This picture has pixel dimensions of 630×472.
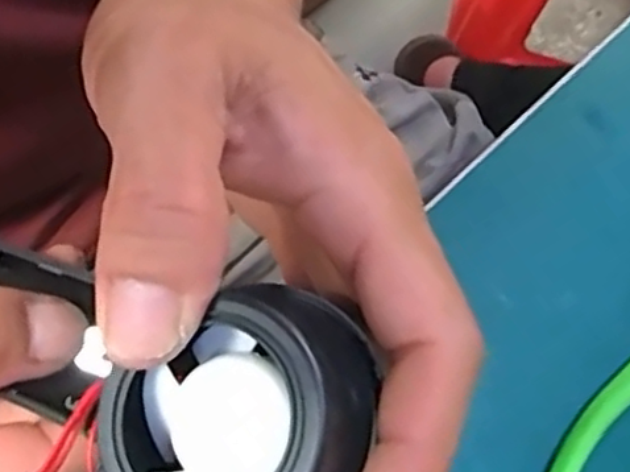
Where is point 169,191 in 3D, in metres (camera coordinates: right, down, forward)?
(-0.028, -0.008, 0.155)

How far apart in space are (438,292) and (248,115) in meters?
0.056

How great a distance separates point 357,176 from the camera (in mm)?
171

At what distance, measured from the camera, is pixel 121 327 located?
15.7cm

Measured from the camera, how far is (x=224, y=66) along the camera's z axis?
17.4 cm

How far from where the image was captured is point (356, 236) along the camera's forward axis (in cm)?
17.2

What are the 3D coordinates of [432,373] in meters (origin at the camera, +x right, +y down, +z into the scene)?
(0.023, 0.027, 0.161)

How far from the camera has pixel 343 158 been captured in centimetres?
17.3

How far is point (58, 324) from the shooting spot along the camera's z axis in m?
0.202

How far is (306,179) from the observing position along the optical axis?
17.5cm

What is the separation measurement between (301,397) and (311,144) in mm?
53

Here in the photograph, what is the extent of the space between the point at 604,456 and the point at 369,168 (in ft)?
0.507

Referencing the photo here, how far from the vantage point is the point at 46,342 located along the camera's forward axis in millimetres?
200

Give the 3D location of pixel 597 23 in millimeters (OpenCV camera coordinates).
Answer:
(377, -284, 1084)

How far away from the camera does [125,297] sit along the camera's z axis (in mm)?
158
